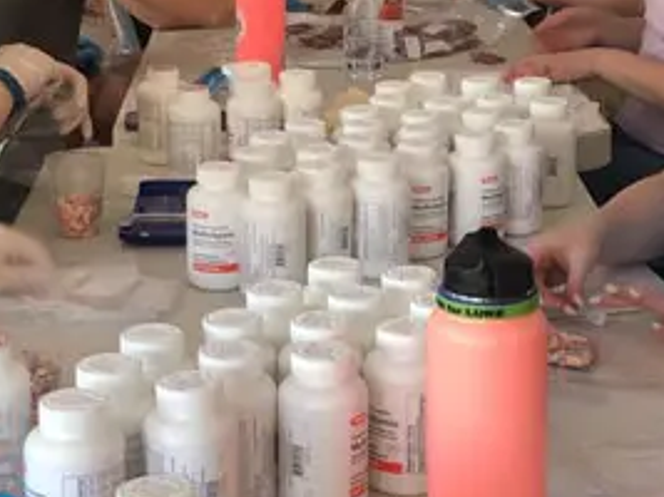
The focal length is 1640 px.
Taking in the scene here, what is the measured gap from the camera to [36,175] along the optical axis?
2355 millimetres

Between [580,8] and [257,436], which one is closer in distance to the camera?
[257,436]

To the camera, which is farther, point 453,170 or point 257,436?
point 453,170

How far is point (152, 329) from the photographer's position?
52.2 inches

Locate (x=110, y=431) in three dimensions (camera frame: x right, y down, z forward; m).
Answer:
(-0.15, 0.12, 1.11)

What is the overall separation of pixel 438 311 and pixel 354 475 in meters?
0.18

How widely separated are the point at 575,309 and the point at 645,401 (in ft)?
0.74

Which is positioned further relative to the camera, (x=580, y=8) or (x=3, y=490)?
(x=580, y=8)

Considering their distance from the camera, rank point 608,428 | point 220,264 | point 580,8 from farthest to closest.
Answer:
point 580,8 > point 220,264 > point 608,428

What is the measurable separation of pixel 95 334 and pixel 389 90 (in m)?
0.60

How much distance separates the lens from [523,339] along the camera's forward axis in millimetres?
1132

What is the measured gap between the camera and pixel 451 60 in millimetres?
3066

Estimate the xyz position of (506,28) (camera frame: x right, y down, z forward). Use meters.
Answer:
(0.36, -0.46, 3.41)

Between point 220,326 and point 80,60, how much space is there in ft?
7.88

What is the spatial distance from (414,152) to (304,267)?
0.18m

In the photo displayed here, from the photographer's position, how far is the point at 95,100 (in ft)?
11.2

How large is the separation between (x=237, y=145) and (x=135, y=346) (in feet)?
2.55

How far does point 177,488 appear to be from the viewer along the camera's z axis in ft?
3.33

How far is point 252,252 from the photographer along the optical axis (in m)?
1.69

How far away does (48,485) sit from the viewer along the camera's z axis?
3.62 ft

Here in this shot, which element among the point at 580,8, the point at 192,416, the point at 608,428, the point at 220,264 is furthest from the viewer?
the point at 580,8

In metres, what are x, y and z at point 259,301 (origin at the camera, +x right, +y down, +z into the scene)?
(-0.06, 0.04, 1.37)

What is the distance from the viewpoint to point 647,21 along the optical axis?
3.10 meters
